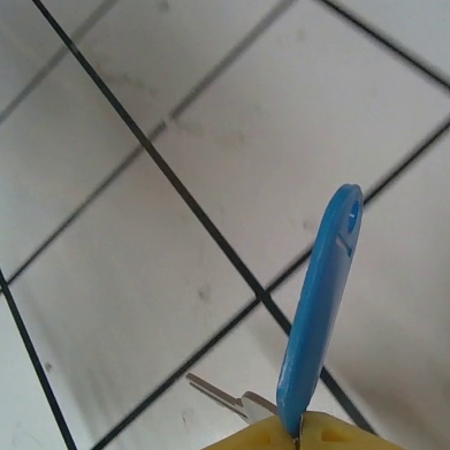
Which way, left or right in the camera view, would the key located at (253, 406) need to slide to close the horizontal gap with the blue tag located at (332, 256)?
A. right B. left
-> A
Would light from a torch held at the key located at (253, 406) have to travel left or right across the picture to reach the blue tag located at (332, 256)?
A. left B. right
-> B
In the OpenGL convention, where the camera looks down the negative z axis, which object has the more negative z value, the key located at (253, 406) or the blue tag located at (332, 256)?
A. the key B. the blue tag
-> A
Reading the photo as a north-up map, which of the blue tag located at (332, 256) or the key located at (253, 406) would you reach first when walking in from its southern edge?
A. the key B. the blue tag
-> A
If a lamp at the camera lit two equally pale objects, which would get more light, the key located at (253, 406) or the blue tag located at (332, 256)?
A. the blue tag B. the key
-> A
